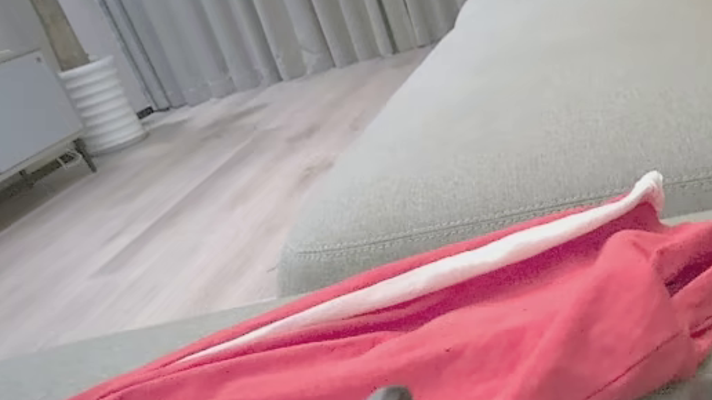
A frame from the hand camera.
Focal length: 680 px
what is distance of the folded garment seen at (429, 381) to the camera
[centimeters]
~23.0 cm
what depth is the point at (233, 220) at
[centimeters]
~198.0 cm
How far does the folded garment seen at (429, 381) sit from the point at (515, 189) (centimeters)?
~36.3 cm
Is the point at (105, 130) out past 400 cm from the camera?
No
